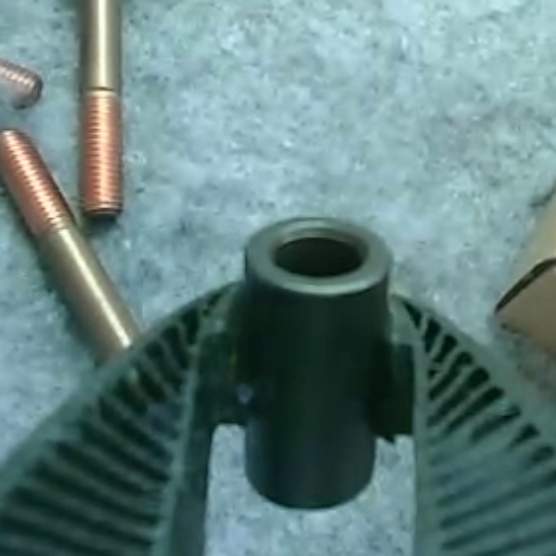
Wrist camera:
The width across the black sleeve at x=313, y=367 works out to 2.0 centimetres.
